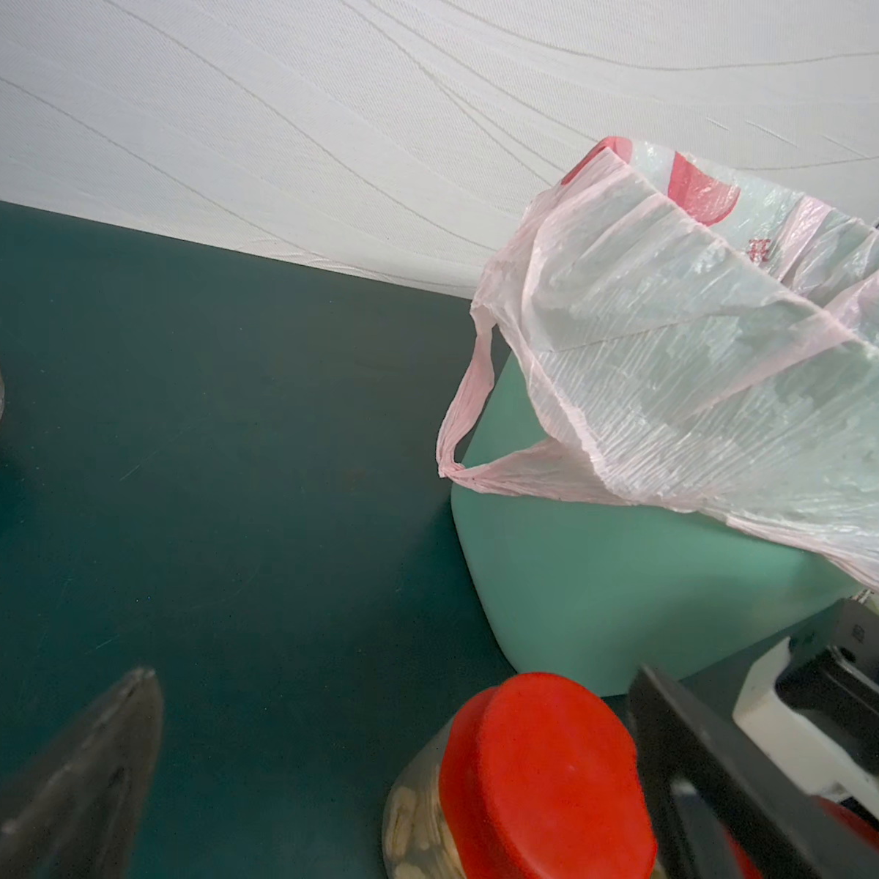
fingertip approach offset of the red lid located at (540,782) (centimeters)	3
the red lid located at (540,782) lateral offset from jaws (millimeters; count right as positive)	47
